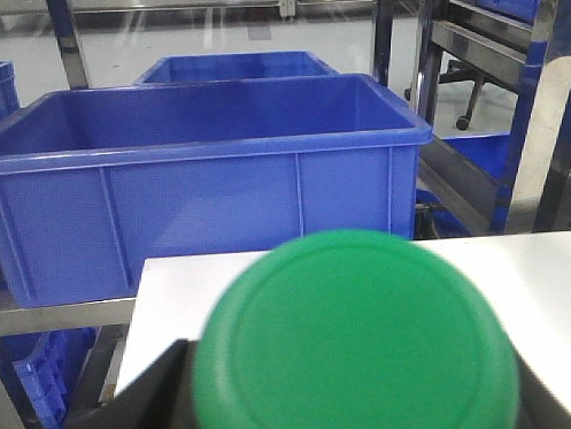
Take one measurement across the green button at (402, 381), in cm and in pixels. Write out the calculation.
Real size ~ 4.5 cm
Endpoints: (194, 381), (516, 381)
Apparent size = 516 - 194 = 322 px
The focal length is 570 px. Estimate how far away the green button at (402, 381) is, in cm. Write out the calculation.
Distance from the camera = focal length * real size / apparent size = 570 * 4.5 / 322 = 8.0 cm
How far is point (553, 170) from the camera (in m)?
0.70
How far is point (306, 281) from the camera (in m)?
0.09
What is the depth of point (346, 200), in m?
0.62
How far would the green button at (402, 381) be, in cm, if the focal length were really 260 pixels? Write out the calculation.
Distance from the camera = focal length * real size / apparent size = 260 * 4.5 / 322 = 3.6 cm
